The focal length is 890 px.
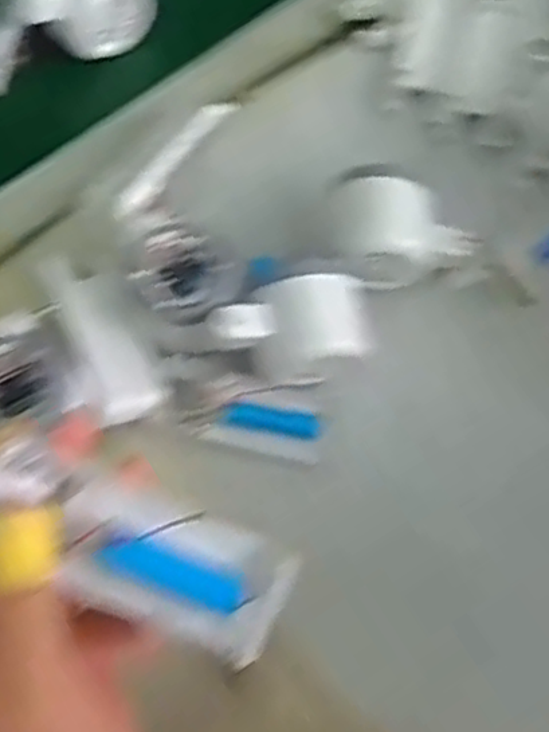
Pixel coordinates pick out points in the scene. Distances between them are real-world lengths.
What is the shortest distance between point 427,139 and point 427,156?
0.014 metres

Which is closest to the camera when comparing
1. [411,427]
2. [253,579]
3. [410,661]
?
[253,579]

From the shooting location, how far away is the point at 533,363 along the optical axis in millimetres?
497

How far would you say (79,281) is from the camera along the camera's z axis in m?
0.490

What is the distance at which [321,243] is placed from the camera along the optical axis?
49.2cm

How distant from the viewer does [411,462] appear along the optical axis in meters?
0.469

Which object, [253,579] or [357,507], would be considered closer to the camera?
[253,579]

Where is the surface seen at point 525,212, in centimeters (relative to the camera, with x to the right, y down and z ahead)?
(15.1, -9.3, 52.7)

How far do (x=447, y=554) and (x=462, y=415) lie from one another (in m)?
0.076

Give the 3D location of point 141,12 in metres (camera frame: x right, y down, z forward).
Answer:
(-0.088, -0.235, 0.575)

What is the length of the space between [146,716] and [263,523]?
105 mm

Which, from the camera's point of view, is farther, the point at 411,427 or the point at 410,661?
the point at 411,427

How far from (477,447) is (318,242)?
0.141m

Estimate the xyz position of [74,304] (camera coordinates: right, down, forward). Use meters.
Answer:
(-0.109, -0.035, 0.485)

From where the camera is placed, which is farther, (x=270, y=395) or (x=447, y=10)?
(x=447, y=10)

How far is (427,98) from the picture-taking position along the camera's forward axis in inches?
22.06

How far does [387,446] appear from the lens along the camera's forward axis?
18.52 inches

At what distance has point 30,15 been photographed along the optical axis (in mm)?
554

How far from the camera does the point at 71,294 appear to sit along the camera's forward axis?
19.16 inches

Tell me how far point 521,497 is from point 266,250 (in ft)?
0.631

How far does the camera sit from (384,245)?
49.0 centimetres

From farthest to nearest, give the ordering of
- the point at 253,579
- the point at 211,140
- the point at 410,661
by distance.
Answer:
the point at 211,140, the point at 410,661, the point at 253,579

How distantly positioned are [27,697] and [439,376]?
28.5 cm
